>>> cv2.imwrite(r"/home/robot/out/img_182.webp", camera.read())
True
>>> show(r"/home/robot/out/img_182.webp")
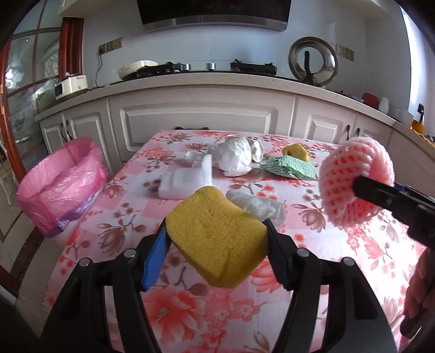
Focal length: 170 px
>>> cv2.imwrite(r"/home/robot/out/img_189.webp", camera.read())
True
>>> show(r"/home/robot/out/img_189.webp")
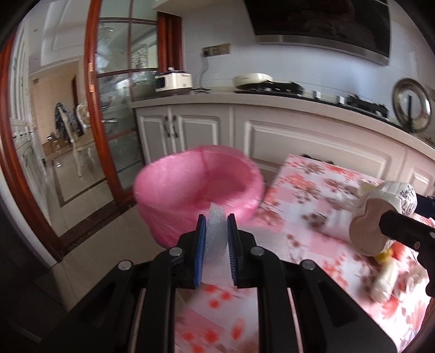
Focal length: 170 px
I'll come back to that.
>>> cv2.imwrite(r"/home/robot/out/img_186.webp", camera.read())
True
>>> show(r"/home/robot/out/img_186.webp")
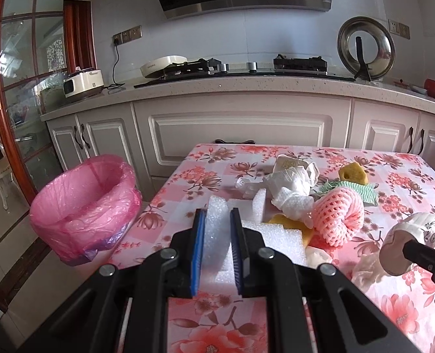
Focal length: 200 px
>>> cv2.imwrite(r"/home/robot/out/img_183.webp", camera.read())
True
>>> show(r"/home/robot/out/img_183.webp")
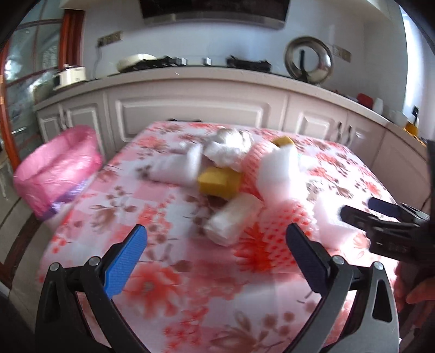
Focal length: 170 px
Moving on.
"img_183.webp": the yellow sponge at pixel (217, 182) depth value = 9.9 inches
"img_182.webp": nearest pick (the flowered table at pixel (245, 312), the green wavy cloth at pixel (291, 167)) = the flowered table
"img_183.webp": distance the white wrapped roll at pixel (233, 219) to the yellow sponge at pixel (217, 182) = 2.7 inches
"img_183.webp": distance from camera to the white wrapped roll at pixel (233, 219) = 8.1 inches
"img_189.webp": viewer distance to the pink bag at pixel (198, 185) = 17.7 inches
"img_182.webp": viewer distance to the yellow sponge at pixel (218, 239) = 3.8 inches
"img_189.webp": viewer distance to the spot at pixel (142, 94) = 46.8 inches
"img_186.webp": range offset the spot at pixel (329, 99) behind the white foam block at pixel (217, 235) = 14.2 inches
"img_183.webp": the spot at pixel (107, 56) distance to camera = 32.9 inches
